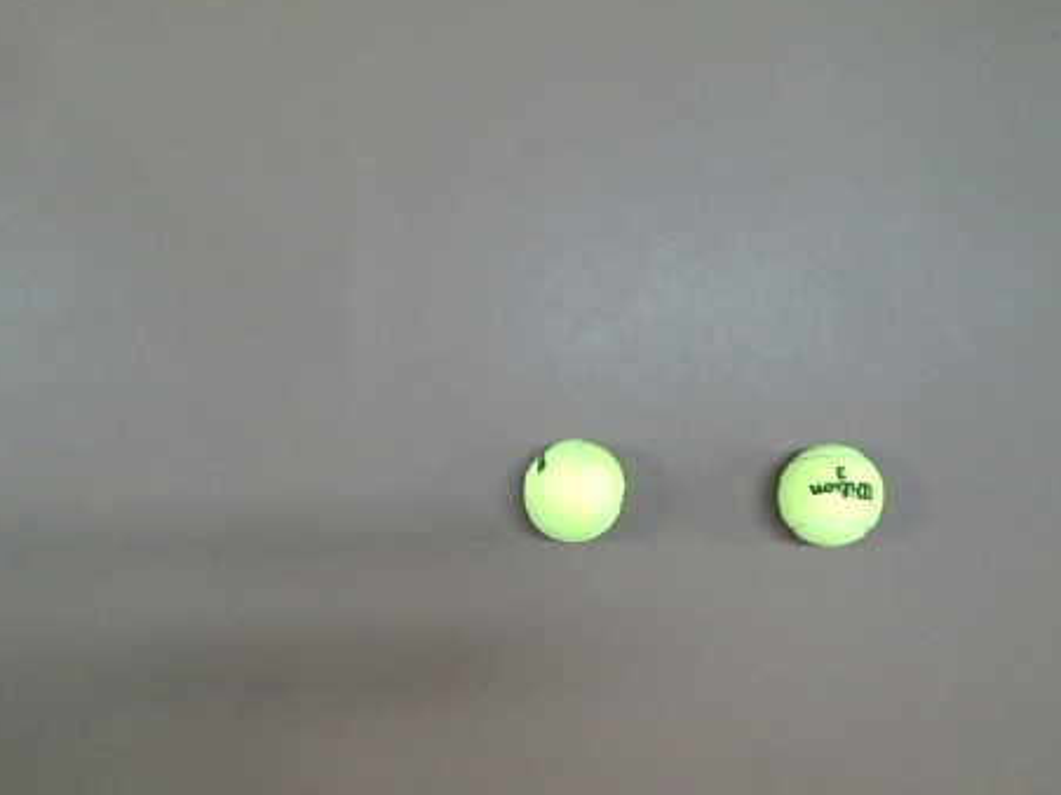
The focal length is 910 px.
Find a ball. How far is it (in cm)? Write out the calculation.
Position in the image: (573, 479)
Edge pixels: (575, 439), (575, 542)
Span in the image = 542 - 439 = 103 px
Actual span ~ 6.7 cm
Depth = focal length * actual span / span in the image = 910 * 6.7 / 103 = 59.2 cm
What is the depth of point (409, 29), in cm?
60.0
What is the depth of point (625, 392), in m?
0.633
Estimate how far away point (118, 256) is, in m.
0.620
